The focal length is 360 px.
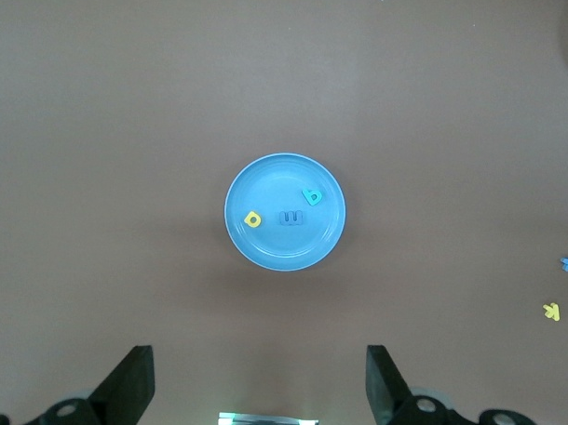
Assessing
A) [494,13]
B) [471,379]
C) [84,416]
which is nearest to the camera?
[84,416]

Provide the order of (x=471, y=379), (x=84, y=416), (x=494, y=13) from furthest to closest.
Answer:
(x=471, y=379), (x=494, y=13), (x=84, y=416)

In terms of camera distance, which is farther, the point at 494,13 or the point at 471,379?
the point at 471,379

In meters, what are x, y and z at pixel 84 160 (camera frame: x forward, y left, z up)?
(0.605, 0.336, 0.088)

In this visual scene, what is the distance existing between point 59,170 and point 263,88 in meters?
0.372

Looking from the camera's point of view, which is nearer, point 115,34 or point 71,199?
point 115,34

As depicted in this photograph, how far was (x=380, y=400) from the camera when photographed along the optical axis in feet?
0.417

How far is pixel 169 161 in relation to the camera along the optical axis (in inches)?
23.79

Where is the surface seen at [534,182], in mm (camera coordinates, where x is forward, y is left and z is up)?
(605, -425, 51)

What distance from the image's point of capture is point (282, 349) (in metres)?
0.669

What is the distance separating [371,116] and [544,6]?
0.304 m

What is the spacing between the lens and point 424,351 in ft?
2.189

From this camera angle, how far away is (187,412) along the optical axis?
69.7 centimetres

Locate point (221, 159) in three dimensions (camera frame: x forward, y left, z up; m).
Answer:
(0.603, 0.104, 0.088)

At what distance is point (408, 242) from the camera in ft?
2.058

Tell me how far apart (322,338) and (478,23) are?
58.6 centimetres

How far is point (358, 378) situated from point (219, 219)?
15.76 inches

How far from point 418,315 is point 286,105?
44.1cm

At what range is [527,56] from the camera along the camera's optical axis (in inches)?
22.36

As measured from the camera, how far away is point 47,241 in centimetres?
63.3

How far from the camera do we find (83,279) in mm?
646

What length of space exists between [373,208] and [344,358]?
0.289 m

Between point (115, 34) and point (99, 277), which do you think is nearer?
point (115, 34)
